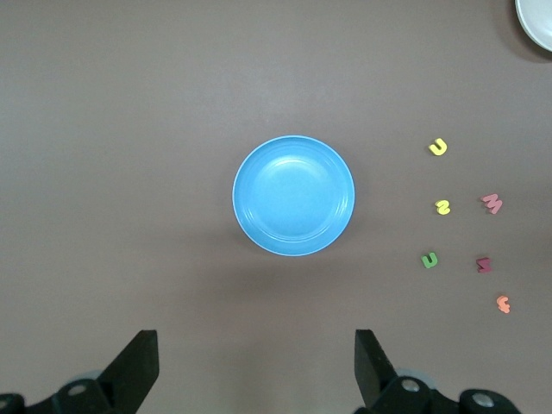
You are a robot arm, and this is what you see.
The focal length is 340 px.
what is distance of the spot at (74, 309) to the camera
(in centimetres) Roughly is fine. Tell me briefly. Answer: Somewhere near 60 cm.
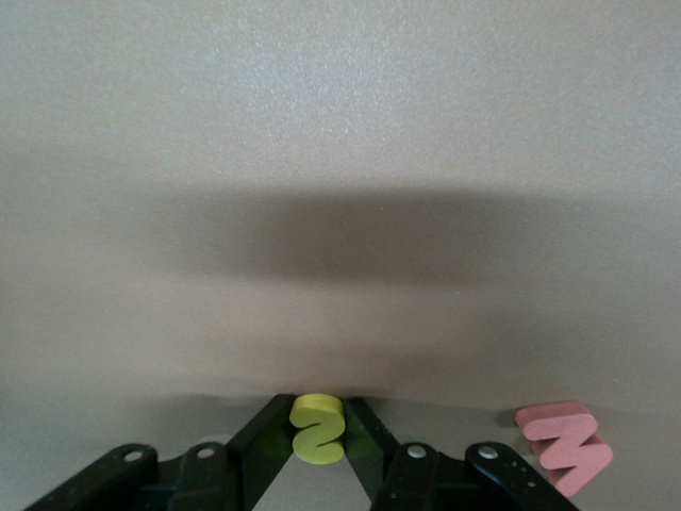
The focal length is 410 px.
what is distance of the spot at (647, 125) to the camera
(in centimetres) Roughly is fine. Tell me briefly. Answer: Somewhere near 13 cm.
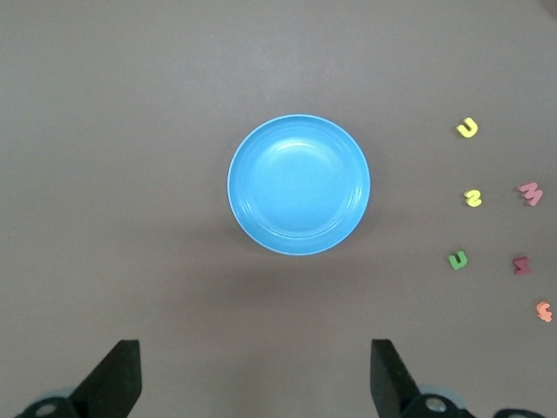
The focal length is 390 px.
what is distance of the spot at (443, 46) to the camera
(in centimetres) Roughly is fine. Tell me briefly. Answer: Somewhere near 53 cm.
